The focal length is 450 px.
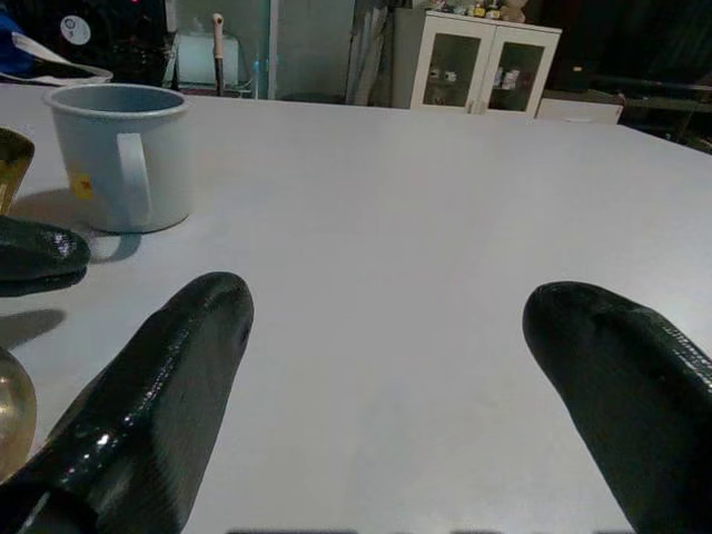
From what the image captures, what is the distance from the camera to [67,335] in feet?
0.667

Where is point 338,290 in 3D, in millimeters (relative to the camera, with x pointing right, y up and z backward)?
(-13, -16, -264)

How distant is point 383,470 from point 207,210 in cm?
23.7

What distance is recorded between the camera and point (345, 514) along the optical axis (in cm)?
14.9

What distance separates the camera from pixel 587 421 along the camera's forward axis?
0.280 ft

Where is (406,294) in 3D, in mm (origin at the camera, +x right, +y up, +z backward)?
(28, -19, -270)

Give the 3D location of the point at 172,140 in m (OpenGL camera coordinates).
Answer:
(-0.117, 0.076, -0.276)

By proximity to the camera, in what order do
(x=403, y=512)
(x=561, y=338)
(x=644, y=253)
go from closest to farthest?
(x=561, y=338) → (x=403, y=512) → (x=644, y=253)

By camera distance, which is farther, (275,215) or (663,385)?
(275,215)

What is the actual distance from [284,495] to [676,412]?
127 mm

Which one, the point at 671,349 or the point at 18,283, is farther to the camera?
the point at 18,283

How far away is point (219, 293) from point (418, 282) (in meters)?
0.209

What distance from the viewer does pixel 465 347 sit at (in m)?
0.233

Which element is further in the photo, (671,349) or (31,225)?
(31,225)

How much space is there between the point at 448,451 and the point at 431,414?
19 millimetres

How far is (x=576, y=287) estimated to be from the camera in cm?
9.1

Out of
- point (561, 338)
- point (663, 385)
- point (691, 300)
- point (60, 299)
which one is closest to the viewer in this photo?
point (663, 385)

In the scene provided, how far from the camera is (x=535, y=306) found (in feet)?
0.328

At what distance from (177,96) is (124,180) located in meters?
0.081

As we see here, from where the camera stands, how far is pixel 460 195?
0.430 metres

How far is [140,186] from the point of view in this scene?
0.262 metres

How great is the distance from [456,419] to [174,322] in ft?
0.487

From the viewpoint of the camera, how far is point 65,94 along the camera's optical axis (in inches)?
10.96
